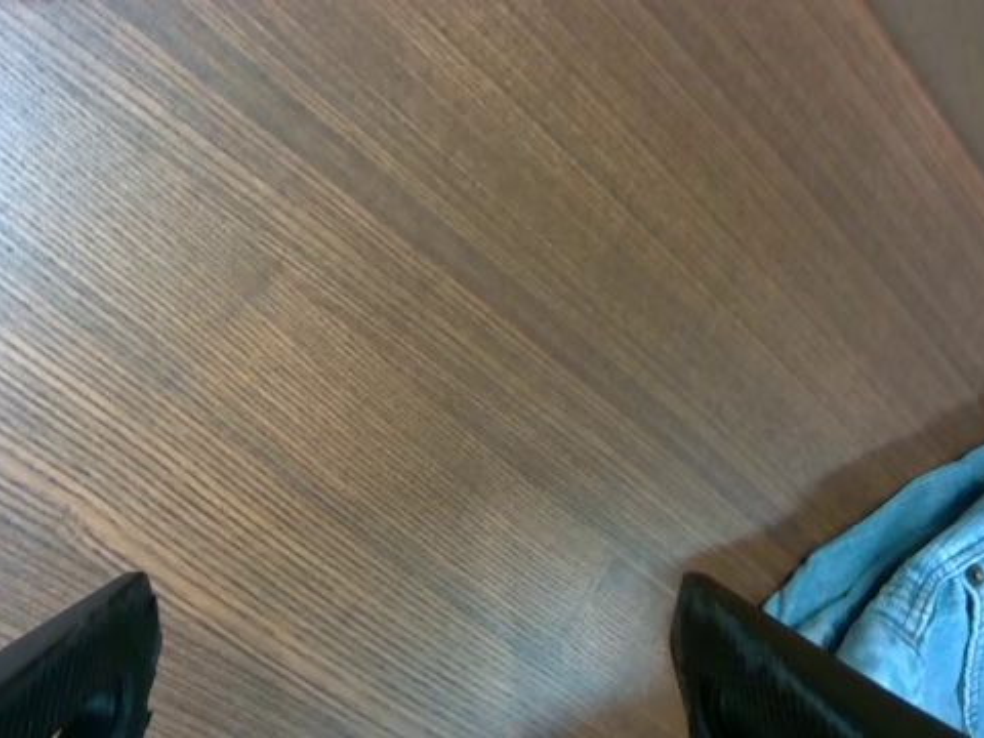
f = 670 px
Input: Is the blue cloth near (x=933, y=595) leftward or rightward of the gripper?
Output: Right.
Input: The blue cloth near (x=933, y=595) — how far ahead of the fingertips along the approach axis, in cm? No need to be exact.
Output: 14 cm.
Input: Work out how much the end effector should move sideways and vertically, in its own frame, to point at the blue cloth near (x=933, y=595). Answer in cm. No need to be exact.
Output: 22 cm right and 14 cm down.
